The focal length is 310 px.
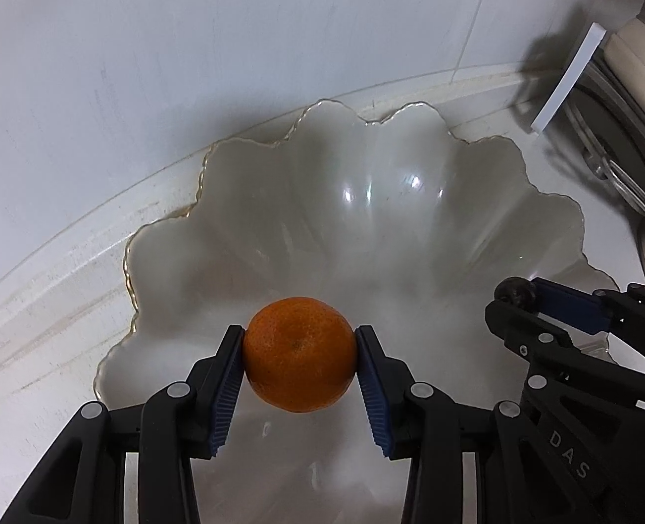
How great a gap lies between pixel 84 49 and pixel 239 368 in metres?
0.135

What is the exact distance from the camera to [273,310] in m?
0.110

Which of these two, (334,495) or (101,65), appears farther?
(334,495)

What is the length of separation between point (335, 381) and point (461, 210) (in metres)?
0.146

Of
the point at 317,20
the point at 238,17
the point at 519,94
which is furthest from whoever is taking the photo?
the point at 519,94

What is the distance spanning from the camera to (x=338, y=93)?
17.1cm

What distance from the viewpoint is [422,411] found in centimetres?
6.7

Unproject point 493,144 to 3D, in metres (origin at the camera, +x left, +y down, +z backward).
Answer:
(-0.113, -0.075, -0.166)

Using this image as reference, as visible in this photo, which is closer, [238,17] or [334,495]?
[238,17]

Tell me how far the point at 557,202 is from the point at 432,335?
0.406 ft

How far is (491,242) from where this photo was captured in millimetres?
185

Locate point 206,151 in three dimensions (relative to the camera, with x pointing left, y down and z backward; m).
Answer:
(0.064, -0.061, -0.152)

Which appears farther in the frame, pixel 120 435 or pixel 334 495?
pixel 334 495

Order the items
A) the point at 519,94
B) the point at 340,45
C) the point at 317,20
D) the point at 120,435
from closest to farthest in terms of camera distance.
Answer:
1. the point at 120,435
2. the point at 317,20
3. the point at 340,45
4. the point at 519,94

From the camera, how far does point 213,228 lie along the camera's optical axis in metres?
0.145

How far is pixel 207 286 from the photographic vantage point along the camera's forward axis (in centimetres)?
14.8

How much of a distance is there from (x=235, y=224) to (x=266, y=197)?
22 mm

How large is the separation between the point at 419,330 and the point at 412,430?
120 mm

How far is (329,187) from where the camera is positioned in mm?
176

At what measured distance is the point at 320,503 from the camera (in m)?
0.127

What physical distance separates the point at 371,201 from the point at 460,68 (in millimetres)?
161

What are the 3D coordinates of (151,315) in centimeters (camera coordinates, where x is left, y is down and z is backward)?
(7.7, 2.5, -12.1)

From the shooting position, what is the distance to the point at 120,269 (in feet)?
0.541
